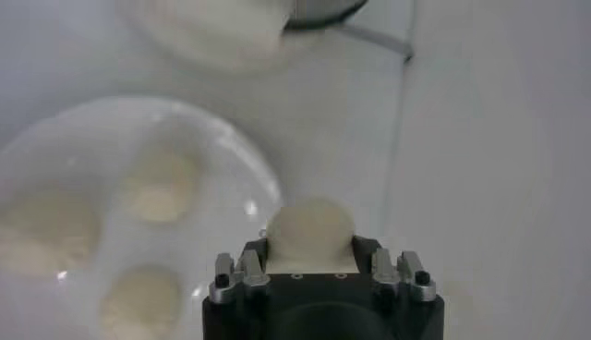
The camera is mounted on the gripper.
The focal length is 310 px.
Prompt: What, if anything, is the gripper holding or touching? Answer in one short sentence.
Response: The gripper is holding a pale, rounded, dough-like lump.

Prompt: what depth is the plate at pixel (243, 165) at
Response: 37.4 cm

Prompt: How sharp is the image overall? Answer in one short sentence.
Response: The image is rather blurry, especially in the background.

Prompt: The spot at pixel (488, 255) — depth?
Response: 59.1 cm

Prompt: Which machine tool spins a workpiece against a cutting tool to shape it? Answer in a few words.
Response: A lathe

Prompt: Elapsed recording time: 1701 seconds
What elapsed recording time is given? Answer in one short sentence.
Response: The elapsed recording time is 1701 seconds.

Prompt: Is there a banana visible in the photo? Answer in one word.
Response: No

